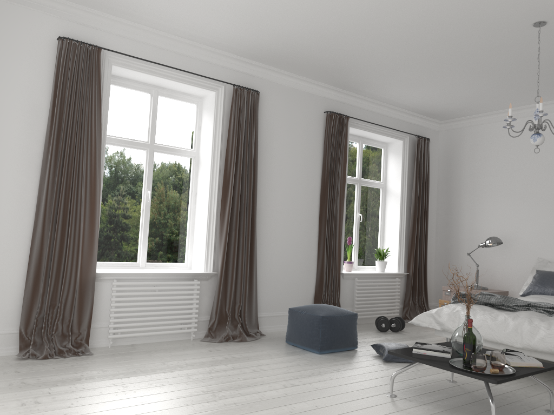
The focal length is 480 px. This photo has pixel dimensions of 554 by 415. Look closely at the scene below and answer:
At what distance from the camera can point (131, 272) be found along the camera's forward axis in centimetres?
446

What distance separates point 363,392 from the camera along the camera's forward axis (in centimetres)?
345

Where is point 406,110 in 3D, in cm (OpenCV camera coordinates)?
(187, -140, 693)

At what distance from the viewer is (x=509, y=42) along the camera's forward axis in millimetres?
4509

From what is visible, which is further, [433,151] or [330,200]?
[433,151]

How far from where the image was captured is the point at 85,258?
415cm

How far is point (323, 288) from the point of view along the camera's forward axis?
5893 millimetres

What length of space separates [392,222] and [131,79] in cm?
416

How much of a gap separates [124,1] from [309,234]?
10.6 ft

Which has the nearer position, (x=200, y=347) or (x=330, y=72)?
(x=200, y=347)

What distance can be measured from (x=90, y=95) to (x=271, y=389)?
115 inches

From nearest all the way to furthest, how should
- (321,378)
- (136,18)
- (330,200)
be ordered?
(321,378) < (136,18) < (330,200)

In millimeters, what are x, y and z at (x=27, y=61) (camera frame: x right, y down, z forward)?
(-2105, -1234, 4044)

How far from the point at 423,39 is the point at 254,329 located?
11.2 ft

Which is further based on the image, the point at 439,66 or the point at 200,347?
the point at 439,66

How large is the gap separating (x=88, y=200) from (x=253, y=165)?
1.81 meters

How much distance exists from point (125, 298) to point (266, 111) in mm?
2589

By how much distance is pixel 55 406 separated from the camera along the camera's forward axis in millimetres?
2851

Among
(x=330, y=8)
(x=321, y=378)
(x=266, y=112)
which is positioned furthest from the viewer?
(x=266, y=112)

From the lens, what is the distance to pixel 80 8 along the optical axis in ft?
13.9

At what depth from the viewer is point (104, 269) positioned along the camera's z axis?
4594mm

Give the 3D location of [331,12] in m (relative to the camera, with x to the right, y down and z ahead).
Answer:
(0.47, -1.67, 4.10)

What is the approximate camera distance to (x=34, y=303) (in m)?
3.95
